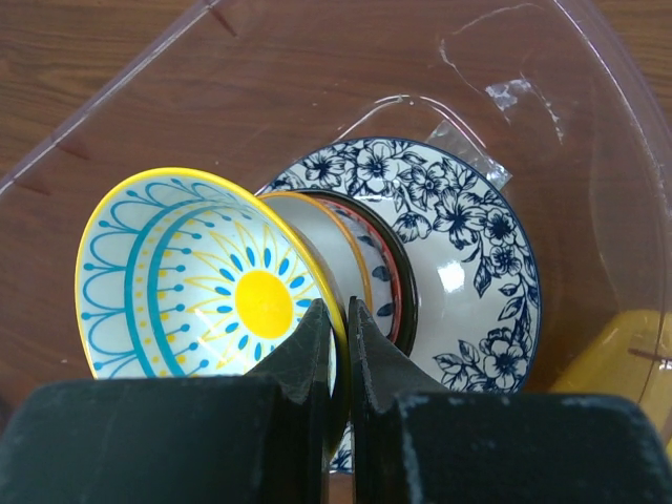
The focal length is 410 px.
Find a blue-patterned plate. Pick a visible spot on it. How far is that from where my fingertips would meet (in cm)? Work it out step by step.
Where the fingertips would meet: at (340, 308), depth ≈ 14.9 cm
Blue-patterned plate: at (460, 231), depth ≈ 26.1 cm
Forward = object depth − fingertip depth = 26.1 − 14.9 = 11.2 cm
Right of the fingertips ≈ 7.5 cm
Down from the fingertips ≈ -3.5 cm
Total distance = √(forward² + right² + down²) = √(11.2² + 7.5² + (-3.5)²) = 13.9 cm
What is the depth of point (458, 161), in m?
0.252
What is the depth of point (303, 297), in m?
0.170
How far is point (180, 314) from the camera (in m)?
0.184
